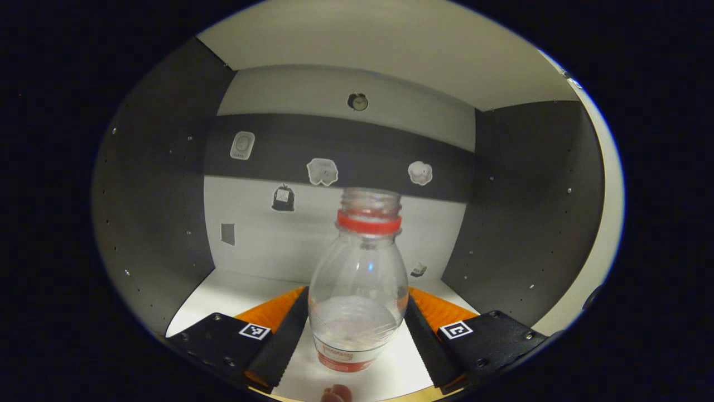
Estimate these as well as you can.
Query: Camera-to-white shelf at 223,296 range? In cm, please. No need to be exact. Digits only.
Result: 20
Query: Camera-to-pixel 339,149 range? In cm, please. No need to be exact. Digits only.
Result: 25
Query: Camera-to-pixel 501,241 range? In cm, please. No need to be exact. Digits only.
Result: 22
Query: Camera-to-pixel 392,172 range? In cm, please. No need to be exact. Digits only.
Result: 27
